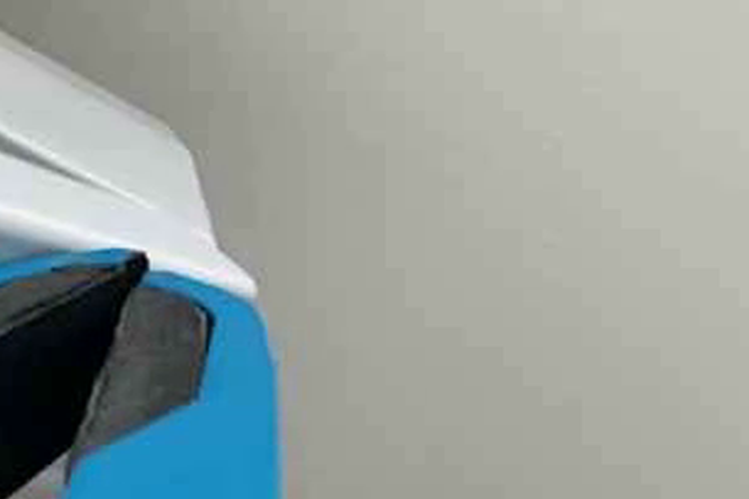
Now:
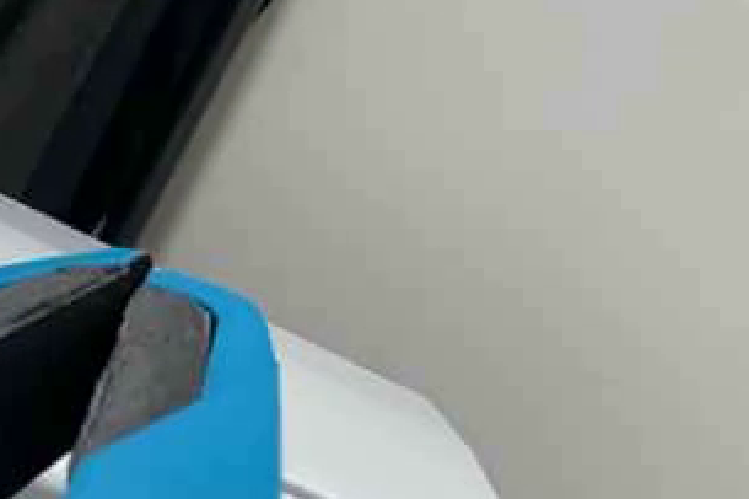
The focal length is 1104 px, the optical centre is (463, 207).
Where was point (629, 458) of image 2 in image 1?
[379, 229]
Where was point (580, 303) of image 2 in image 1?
[346, 71]
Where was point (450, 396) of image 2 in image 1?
[200, 156]
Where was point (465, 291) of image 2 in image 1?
[225, 47]
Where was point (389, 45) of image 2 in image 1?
out of view
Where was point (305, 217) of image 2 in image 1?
out of view
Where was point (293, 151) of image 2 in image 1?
out of view
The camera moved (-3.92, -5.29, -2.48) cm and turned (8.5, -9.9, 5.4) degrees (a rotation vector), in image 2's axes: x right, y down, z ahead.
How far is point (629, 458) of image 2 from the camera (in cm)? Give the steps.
Same point in image 1: (379, 229)
Lens distortion: small
Without the rotation = (379, 229) rotated by (-8.5, 9.9, -5.4) degrees = (581, 394)
Shift in y = 394 - 458 = -64 px
Pixels from centre = 394 - 207 = 187 px
Depth = (focal length × move down - pixels from centre × move ahead) / shift = (1104 × (-5.29) - 187 × (-2.48)) / (-64) = (-5840.16 - (-463.76)) / (-64) = -5376.4 / (-64) = 84.0 cm
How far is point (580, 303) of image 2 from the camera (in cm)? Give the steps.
Same point in image 1: (346, 71)
Lens distortion: small
Without the rotation = (346, 71) rotated by (-8.5, 9.9, -5.4) degrees = (533, 238)
Shift in y = 238 - 303 = -65 px
Pixels from centre = 238 - 207 = 31 px
Depth = (focal length × move down - pixels from centre × move ahead) / shift = (1104 × (-5.29) - 31 × (-2.48)) / (-65) = (-5840.16 - (-76.88)) / (-65) = -5763.28 / (-65) = 88.7 cm
